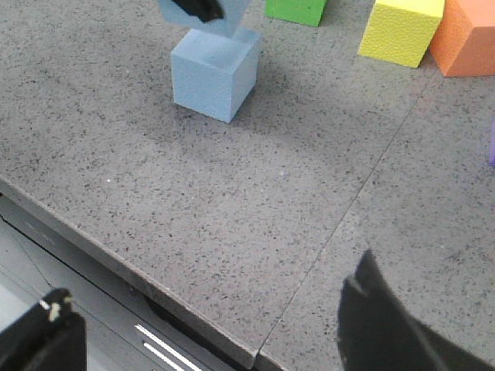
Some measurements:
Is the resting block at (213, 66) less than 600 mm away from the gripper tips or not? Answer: Yes
